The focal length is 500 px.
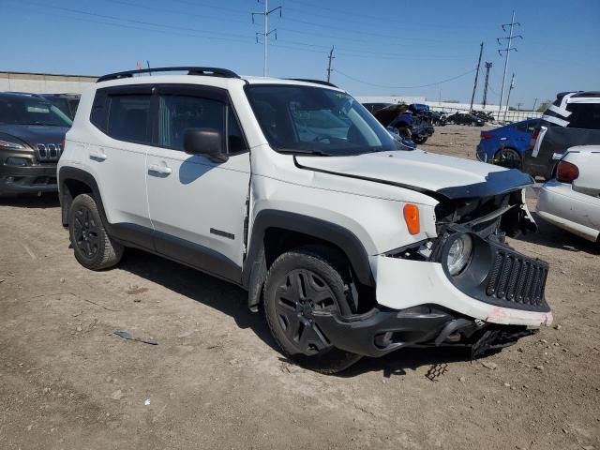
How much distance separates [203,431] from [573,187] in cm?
509

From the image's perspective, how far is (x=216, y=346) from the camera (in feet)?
12.2

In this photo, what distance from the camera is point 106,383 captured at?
10.5ft

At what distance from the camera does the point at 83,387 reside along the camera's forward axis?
3.15m

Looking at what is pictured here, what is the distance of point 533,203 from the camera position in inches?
353

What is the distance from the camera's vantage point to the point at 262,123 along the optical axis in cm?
355

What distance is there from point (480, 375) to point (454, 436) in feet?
2.41

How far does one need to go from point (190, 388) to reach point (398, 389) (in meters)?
1.31

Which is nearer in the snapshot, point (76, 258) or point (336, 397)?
point (336, 397)

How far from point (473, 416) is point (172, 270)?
343cm

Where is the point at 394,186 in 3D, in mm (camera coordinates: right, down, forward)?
(524, -217, 2807)

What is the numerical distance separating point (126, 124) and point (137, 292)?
5.08 ft

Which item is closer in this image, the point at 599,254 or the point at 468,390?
the point at 468,390

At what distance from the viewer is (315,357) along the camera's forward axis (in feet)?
10.9

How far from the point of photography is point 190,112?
3.99 meters

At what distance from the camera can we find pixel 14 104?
902 cm

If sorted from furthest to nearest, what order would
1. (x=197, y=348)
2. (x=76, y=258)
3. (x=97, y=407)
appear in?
(x=76, y=258)
(x=197, y=348)
(x=97, y=407)

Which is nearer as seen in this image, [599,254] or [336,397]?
[336,397]

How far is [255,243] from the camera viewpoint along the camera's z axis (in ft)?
11.1

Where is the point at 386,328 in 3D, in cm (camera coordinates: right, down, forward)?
(47, 57, 276)

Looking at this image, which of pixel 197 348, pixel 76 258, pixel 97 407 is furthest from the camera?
pixel 76 258

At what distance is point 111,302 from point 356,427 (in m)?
2.62

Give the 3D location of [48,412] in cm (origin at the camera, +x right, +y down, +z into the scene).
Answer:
(-144, 107, 289)
